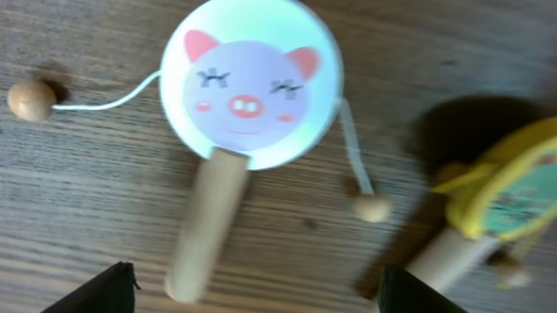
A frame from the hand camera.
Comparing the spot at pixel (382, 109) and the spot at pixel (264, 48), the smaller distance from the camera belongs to the spot at pixel (264, 48).
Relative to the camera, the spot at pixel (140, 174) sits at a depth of 11.7 cm.
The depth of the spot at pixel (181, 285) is 11.7 cm.
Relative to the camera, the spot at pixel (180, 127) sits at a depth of 10.1 cm.
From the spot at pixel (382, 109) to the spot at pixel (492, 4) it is 4.3 cm.
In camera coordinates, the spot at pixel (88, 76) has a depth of 10.2 cm.
